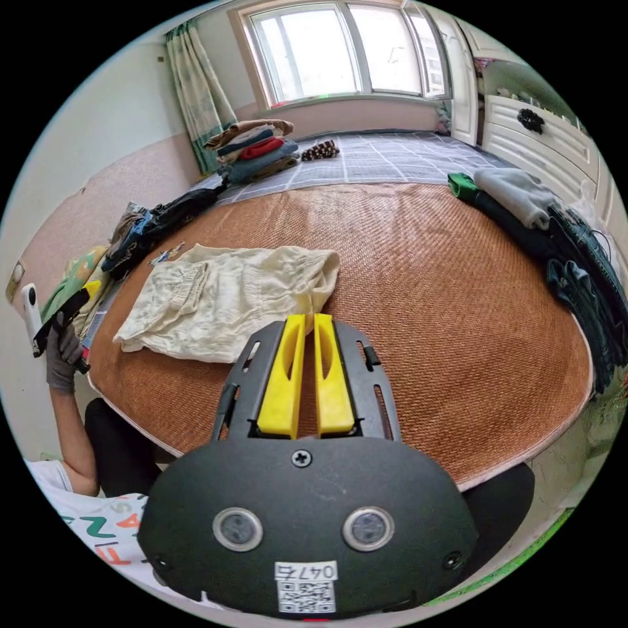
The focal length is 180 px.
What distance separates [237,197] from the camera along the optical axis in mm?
770

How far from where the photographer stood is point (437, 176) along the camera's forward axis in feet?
2.05

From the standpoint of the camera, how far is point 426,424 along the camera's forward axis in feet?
0.67

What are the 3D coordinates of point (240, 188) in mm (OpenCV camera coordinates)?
(-436, -753, 848)

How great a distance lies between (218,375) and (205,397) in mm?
47

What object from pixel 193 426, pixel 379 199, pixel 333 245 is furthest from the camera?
pixel 379 199

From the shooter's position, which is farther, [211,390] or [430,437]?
[211,390]

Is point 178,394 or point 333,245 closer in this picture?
point 178,394

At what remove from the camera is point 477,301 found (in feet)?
0.93

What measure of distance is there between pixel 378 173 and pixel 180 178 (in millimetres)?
2458

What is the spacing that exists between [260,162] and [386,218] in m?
0.87

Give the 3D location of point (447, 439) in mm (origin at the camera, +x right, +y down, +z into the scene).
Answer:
(182, 164, 184)

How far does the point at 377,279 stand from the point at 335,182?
1.997 ft

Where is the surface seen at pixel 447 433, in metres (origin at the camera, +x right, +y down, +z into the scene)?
(0.181, 0.156, 0.189)

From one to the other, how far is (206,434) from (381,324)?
343mm

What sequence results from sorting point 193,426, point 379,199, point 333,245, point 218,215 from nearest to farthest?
1. point 193,426
2. point 333,245
3. point 379,199
4. point 218,215

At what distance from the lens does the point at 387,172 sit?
69.7cm

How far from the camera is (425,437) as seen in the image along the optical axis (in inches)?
7.64

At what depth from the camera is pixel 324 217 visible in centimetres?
51.1

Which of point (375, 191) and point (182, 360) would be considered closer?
point (182, 360)

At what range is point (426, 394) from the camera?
22.4 cm

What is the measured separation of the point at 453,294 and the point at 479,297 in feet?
0.22

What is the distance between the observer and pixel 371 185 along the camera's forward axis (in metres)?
0.61
